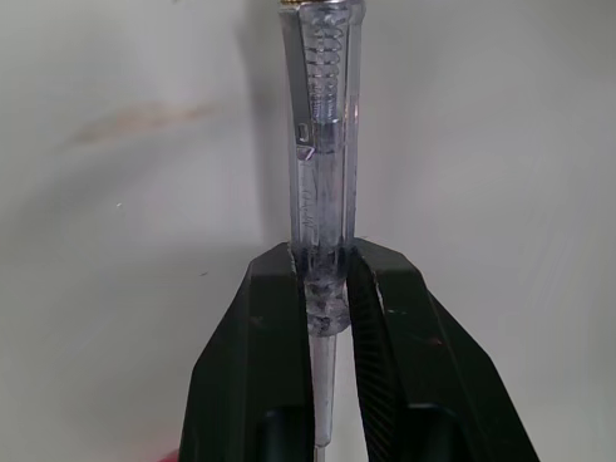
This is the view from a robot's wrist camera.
how much further is point [468, 257] than point [205, 47] from the cam Looks like 2.9cm.
Determine whether point [255, 163] or point [388, 347] is closer to the camera. Point [388, 347] is closer to the camera.
Please determine how far apart point [276, 69] and point [205, 47] are. roughly 1.3cm
distance from camera to point [139, 261]? Roughly 9.8cm.
Guess how far point [360, 265] is from the lens. Roughly 9.0cm from the viewpoint.
Report the point-to-point distance between point [139, 261] and point [360, 265]. Roughly 4.5cm.
